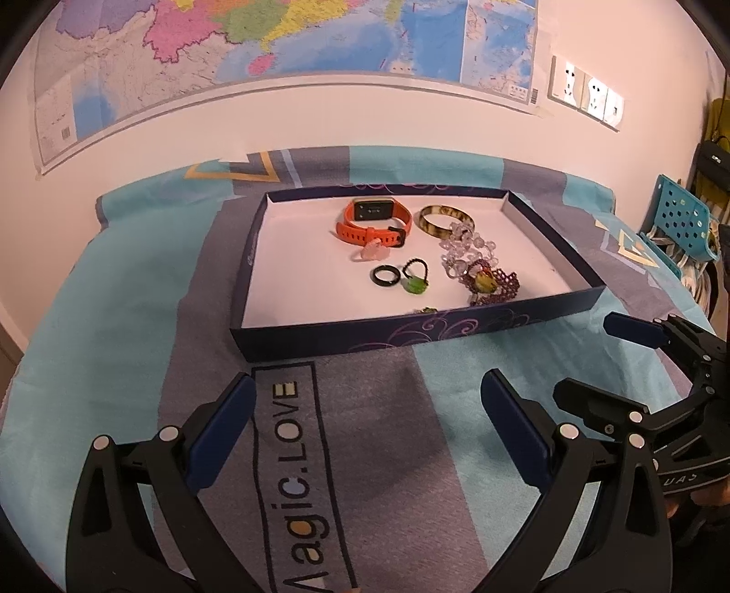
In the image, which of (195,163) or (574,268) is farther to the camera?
(195,163)

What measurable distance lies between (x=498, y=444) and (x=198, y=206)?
420 mm

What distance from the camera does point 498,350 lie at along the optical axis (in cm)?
17.6

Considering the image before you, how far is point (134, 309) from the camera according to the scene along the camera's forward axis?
7.12 inches

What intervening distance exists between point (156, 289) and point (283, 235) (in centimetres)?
13.3

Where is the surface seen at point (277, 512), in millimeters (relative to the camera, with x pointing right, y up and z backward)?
(-43, -103, -98)

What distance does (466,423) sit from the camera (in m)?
0.14

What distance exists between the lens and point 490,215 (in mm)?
315

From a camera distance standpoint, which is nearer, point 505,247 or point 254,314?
point 254,314

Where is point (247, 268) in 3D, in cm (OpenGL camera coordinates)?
(-8.5, 1.8, -18.4)

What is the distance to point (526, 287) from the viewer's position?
0.732 ft

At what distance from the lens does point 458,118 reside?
34.8 cm

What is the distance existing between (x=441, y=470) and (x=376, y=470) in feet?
0.11

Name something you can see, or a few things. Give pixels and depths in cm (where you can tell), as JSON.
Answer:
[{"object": "black ring", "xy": [386, 276]}, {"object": "brown bangle", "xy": [445, 221]}, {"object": "orange watch", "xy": [377, 221]}, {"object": "green charm", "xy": [416, 285], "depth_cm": 20.7}, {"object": "cloth", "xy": [137, 347], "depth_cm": 15.5}]

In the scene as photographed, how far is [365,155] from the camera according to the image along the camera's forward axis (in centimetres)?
35.5

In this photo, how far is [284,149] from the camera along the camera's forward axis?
33.9 centimetres

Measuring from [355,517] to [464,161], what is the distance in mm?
445

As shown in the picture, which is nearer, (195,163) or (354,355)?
(354,355)
